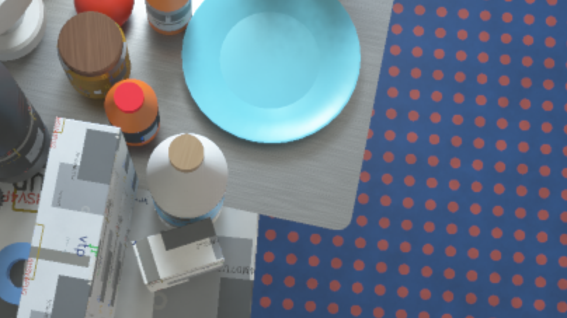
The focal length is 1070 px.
Q1. distance from the plate seen at x=271, y=56 to the bottle seen at x=187, y=180?
A1. Straight line: 0.31 metres.

Q2. Pick the nearer of the bottle seen at x=187, y=180 and the point at x=296, y=23.
A2. The bottle seen at x=187, y=180, I think.

Q3. So how far away from us is the plate seen at x=271, y=56 in this picture?
A3. Roughly 1.21 metres.

Q4. Give me the direct distance from the point at x=369, y=135 to the point at x=199, y=130.
A4. That's roughly 1.00 metres.

Q5. Roughly how far is the point at x=388, y=130 from the point at x=296, y=23 in the actual scene?
A5. I'd say 0.97 metres.

Q6. What's the camera's distance to the point at x=327, y=252?
A6. 2.12 metres.

Q7. Is the point at x=388, y=130 more in the foreground than the point at x=199, y=130?
A7. No.

